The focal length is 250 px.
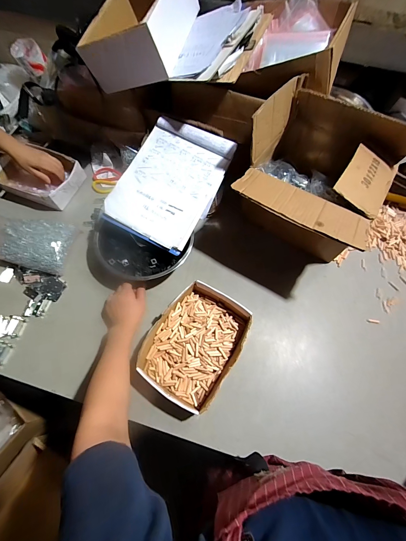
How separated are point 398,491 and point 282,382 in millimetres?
324

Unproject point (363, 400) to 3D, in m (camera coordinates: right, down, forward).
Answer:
(0.366, 0.298, 0.573)

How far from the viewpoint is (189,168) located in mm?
620

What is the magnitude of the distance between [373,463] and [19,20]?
1.591m

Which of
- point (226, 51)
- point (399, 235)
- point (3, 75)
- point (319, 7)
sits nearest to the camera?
point (226, 51)

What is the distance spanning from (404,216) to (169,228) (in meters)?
0.713

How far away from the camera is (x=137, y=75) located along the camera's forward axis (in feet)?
1.863

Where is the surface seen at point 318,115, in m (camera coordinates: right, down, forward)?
(0.284, -0.383, 0.616)

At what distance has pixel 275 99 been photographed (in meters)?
0.527

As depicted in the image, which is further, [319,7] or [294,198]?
[319,7]

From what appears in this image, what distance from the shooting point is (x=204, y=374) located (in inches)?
21.75

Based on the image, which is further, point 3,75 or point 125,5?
point 3,75

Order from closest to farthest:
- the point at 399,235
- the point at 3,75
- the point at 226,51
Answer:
the point at 226,51, the point at 399,235, the point at 3,75

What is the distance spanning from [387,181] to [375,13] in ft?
1.263

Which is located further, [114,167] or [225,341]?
[114,167]

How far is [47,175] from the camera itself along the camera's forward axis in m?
0.742

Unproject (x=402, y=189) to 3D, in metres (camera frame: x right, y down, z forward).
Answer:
(0.605, -0.245, 0.759)

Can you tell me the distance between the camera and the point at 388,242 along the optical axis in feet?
2.376

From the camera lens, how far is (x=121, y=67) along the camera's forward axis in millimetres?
558

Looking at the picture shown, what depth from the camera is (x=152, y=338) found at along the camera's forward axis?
1.861 ft

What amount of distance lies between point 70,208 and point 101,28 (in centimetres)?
44.8

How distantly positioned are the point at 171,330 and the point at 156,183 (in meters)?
0.356

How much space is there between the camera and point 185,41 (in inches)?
23.85
